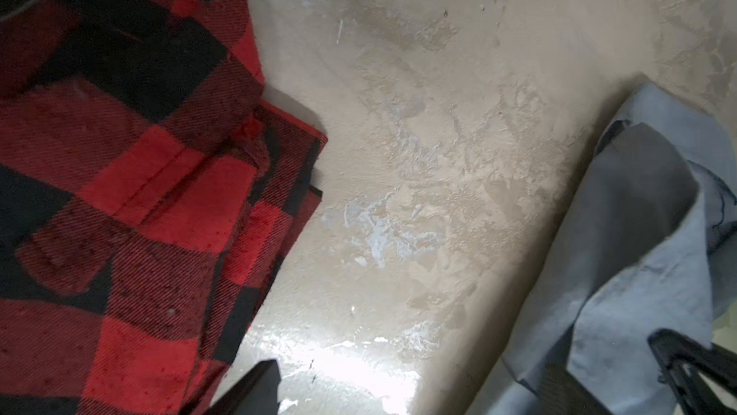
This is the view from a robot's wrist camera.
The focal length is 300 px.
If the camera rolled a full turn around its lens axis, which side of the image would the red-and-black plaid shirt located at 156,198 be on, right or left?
left
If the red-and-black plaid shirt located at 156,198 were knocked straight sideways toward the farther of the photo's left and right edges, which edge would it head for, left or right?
right
